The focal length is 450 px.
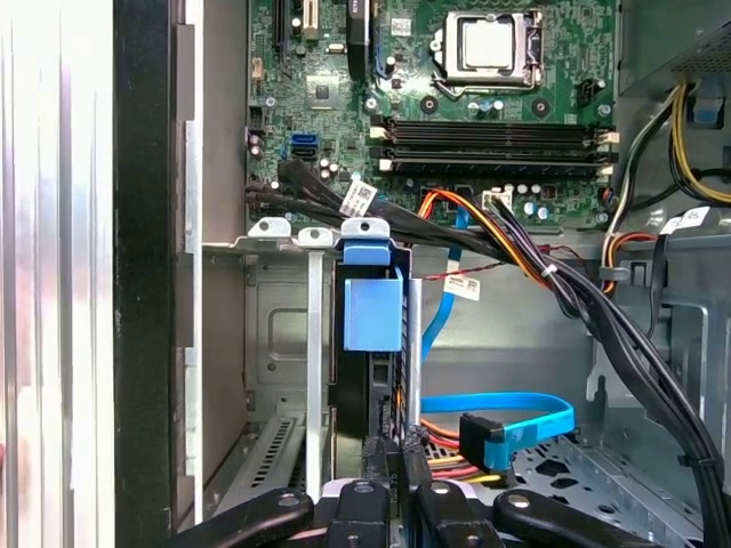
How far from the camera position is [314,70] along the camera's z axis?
29.8cm

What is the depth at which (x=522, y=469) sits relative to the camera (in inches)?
10.85

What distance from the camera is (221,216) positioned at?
24.6 centimetres

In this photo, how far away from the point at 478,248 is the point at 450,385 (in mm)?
118

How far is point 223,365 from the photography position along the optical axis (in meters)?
0.258

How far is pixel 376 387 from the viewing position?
170 mm

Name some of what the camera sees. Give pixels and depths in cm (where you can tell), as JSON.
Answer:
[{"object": "blue data cable", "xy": [528, 433]}, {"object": "disk", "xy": [371, 378], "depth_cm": 16.9}]

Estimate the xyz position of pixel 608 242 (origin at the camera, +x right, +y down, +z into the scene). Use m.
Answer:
(0.159, -0.025, 0.292)

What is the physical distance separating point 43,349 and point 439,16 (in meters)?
0.360

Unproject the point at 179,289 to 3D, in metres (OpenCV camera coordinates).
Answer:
(-0.061, 0.003, 0.149)

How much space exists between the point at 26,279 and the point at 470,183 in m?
0.317

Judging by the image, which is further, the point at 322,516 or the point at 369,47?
the point at 369,47

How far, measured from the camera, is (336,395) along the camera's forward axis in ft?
0.555

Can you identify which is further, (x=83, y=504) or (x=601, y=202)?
(x=83, y=504)

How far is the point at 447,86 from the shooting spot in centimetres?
29.9

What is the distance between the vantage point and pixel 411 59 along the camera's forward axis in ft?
0.982

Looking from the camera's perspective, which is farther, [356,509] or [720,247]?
[720,247]

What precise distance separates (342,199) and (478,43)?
0.154 m
